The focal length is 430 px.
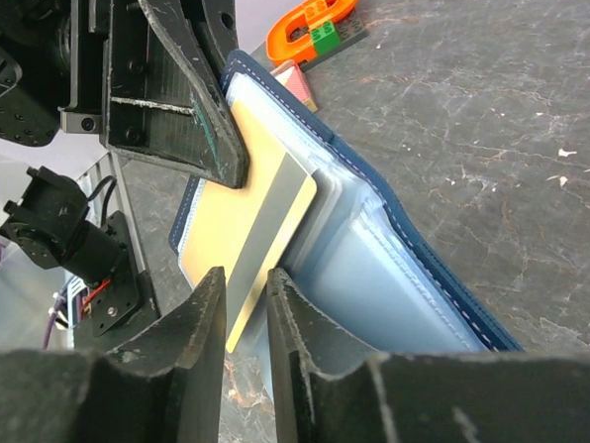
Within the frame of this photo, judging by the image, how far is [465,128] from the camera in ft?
1.260

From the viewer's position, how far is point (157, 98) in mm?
183

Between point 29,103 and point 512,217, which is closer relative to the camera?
point 29,103

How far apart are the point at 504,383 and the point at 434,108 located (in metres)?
0.416

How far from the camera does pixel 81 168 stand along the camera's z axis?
75.0cm

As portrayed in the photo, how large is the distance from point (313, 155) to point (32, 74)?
23.0 cm

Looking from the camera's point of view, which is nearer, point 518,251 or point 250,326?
point 250,326

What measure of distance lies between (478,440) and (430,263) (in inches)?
3.03

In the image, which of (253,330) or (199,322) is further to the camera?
(253,330)

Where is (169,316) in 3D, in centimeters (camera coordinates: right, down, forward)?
(-2.9, 2.2, 9.6)

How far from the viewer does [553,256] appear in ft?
0.944

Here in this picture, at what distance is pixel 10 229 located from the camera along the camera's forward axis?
16.08 inches

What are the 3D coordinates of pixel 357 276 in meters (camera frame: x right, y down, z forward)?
(0.017, 0.015, 0.121)

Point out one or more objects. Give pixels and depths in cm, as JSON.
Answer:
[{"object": "gold credit card", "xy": [244, 210], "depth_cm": 15.3}]

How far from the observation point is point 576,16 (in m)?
0.396

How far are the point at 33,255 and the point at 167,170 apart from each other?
22.6cm

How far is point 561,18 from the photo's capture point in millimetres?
404

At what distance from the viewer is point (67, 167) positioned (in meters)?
0.736
